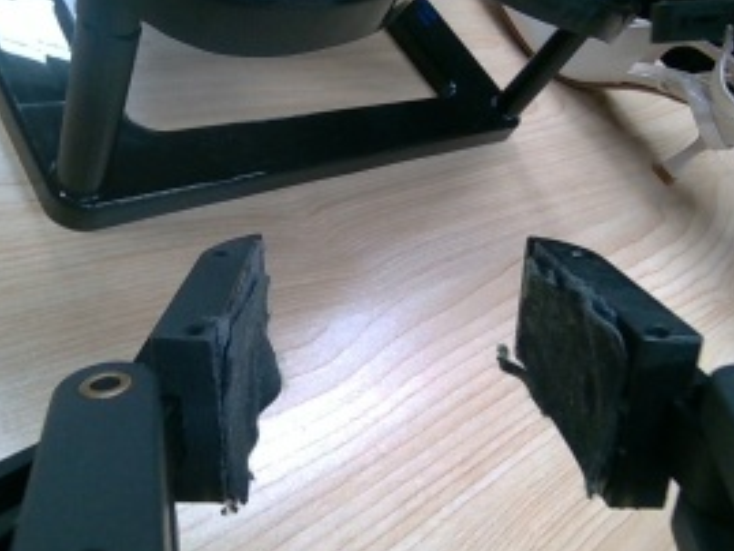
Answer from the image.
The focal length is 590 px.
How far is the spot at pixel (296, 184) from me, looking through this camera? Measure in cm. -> Roughly 25.4cm.
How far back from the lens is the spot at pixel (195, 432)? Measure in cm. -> It's 7.7cm away.
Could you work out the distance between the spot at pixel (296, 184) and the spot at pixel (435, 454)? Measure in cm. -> They're about 12.4cm apart.
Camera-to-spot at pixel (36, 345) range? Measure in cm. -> Estimated at 16.9cm.
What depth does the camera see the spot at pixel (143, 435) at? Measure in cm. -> Maybe 6.1cm.
